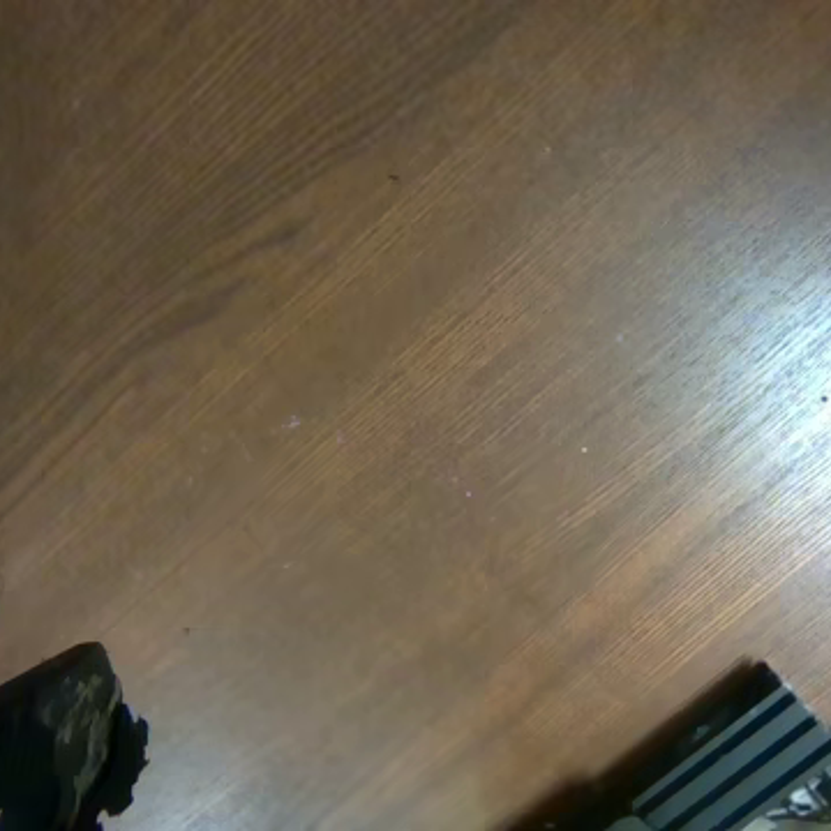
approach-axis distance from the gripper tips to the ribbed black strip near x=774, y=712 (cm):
22.1
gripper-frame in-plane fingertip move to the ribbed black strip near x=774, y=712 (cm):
right: 15.4, then down: 23.5
